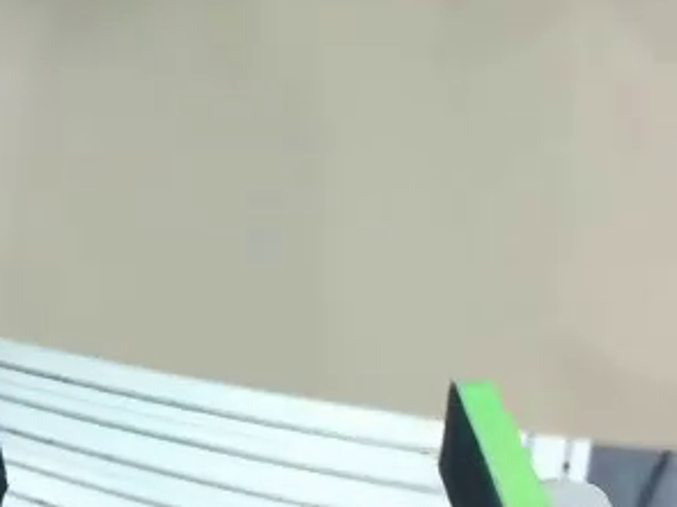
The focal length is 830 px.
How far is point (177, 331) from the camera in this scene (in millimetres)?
533

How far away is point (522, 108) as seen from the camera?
18.92 inches

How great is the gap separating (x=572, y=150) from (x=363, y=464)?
29.8 centimetres

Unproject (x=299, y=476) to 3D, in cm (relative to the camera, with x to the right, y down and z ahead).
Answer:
(-2.8, 17.7, 64.9)

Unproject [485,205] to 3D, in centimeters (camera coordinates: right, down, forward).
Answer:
(8.7, -2.7, 48.5)

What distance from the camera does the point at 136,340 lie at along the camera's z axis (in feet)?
1.775

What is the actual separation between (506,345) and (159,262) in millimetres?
228

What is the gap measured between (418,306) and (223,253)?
129 millimetres

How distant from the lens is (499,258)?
48.2cm

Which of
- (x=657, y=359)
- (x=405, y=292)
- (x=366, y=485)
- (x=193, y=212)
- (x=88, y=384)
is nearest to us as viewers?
(x=657, y=359)

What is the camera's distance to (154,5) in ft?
1.786

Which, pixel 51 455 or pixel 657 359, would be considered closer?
pixel 657 359

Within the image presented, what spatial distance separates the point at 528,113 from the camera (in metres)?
0.479

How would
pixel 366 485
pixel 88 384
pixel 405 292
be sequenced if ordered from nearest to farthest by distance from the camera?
pixel 405 292, pixel 366 485, pixel 88 384

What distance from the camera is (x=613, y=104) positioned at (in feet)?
1.529

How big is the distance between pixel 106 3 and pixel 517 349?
36.3 cm

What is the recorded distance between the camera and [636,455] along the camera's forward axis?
126.8cm

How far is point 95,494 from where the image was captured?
0.696m

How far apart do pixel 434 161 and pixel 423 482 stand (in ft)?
0.866

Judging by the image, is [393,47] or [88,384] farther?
[88,384]

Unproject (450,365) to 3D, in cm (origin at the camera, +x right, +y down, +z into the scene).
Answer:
(6.7, 6.6, 48.8)

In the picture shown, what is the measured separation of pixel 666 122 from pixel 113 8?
0.376m

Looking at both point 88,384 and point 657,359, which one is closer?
point 657,359
